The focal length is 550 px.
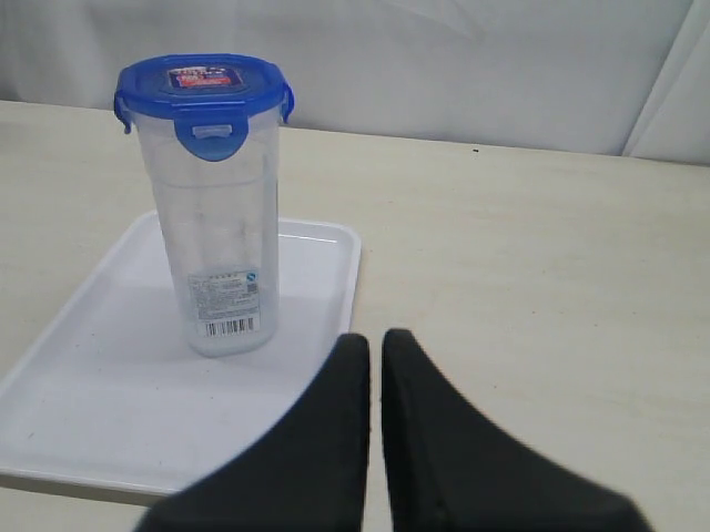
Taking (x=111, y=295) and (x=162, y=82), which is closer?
(x=162, y=82)

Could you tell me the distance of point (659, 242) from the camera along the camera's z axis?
0.518 m

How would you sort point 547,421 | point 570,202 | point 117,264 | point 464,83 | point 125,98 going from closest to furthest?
1. point 125,98
2. point 547,421
3. point 117,264
4. point 570,202
5. point 464,83

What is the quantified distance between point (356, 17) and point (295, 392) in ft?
1.463

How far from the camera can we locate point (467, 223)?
52.2 cm

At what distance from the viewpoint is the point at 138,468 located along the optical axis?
0.294 m

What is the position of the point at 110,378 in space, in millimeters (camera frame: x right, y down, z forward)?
(-151, 83, 341)

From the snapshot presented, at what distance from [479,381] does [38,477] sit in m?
0.258

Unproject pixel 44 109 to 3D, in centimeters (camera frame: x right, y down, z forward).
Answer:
(-38.5, -16.8, 68.8)

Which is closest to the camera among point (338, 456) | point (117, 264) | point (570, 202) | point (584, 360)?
point (338, 456)

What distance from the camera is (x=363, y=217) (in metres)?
0.517

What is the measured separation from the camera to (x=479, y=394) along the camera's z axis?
0.351m

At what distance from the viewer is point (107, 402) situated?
0.326 metres

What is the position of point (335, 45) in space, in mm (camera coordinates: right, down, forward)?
(-21, -231, 639)

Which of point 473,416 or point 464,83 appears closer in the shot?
point 473,416

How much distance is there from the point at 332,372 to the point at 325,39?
0.600m

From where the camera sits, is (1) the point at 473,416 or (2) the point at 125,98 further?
(2) the point at 125,98

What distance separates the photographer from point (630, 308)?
1.421 ft

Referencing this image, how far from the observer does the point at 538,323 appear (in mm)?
411

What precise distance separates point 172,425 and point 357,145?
421 millimetres

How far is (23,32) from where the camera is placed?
0.659 m

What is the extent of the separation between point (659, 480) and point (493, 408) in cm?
9.6

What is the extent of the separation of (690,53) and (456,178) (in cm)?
28.1
